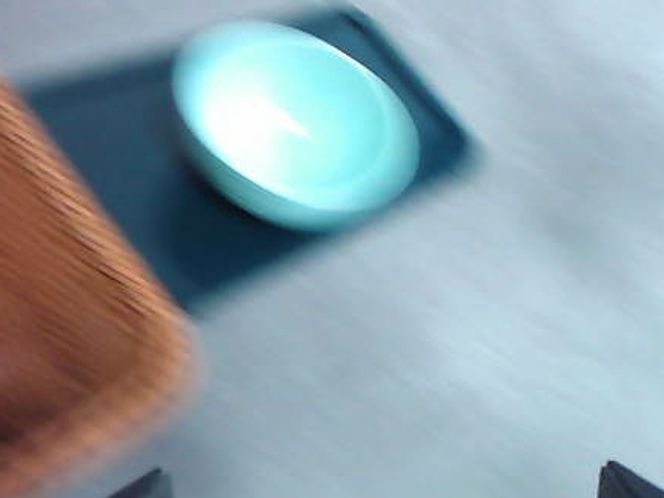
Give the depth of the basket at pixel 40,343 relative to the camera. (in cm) Roughly 31.8cm from the viewpoint.
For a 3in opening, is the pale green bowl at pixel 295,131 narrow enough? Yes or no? No.
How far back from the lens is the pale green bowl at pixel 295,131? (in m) It's 0.430m away.
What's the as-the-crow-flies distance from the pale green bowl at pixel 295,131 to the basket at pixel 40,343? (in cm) I get 19.6cm.
